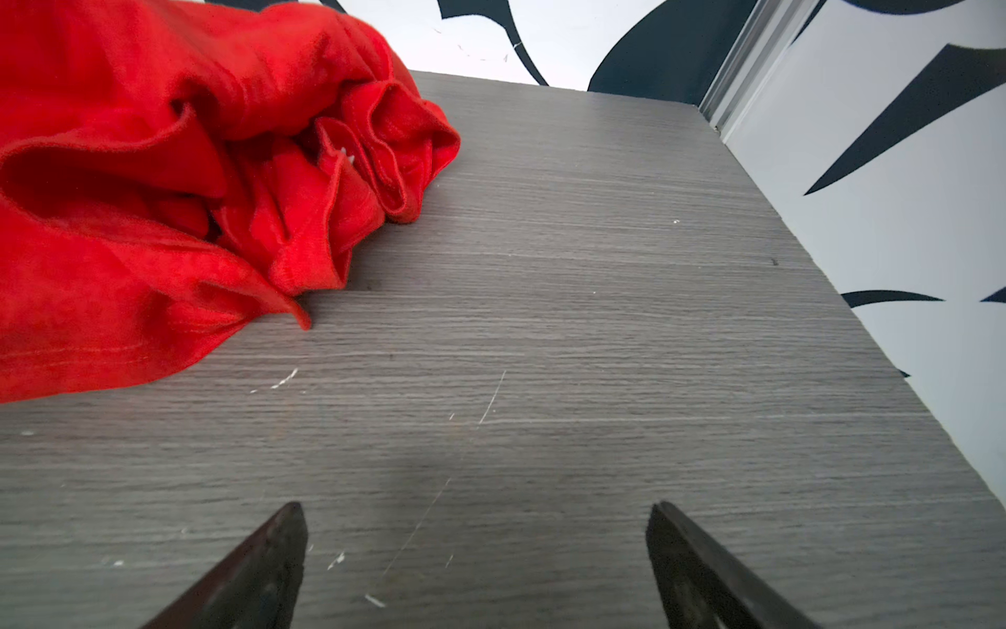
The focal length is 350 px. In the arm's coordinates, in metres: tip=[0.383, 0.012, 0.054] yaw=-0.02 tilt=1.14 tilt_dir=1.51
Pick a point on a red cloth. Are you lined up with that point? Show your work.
Red cloth: pixel (183, 260)
Spot straight below the gripper: (467, 544)
Gap right in the picture ≈ -0.105 m
Gap up in the picture ≈ 0.074 m
Picture right, in the arm's axes = (cos(yaw), sin(yaw)) = (cos(-0.02), sin(-0.02)) = (1.000, -0.020)
Picture up, in the arm's axes = (-sin(yaw), cos(yaw)) = (0.020, 1.000)
Move = gap right × picture right + gap up × picture up = -0.105 × (1.000, -0.020) + 0.074 × (0.020, 1.000) = (-0.104, 0.076) m
Goal = tip + move = (0.383, 0.012) + (-0.104, 0.076) = (0.279, 0.088) m
Length of the move = √((-0.104)² + 0.076²) = 0.129 m
Lined up (within 0.02 m)? 0.129 ≥ 0.02, so no
